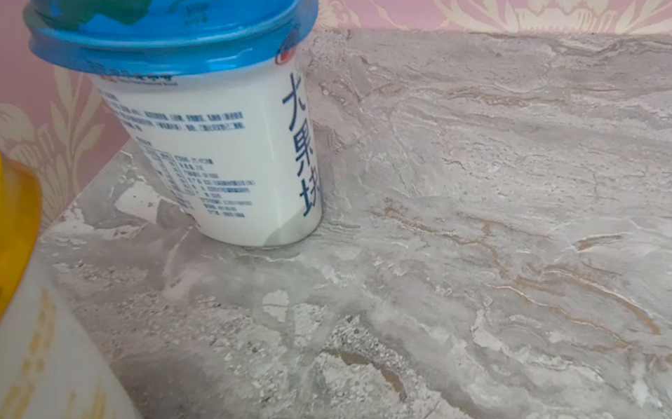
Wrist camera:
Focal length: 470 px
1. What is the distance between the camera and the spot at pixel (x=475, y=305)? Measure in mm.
approx. 188 mm
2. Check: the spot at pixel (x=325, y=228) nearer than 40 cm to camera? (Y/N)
Y
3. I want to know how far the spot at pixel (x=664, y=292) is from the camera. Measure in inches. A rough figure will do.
approx. 7 in
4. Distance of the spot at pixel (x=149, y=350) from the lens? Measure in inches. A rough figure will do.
approx. 8 in
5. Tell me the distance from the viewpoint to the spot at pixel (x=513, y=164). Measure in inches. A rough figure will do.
approx. 10 in
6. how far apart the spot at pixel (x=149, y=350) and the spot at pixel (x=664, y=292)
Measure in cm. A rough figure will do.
approx. 21 cm
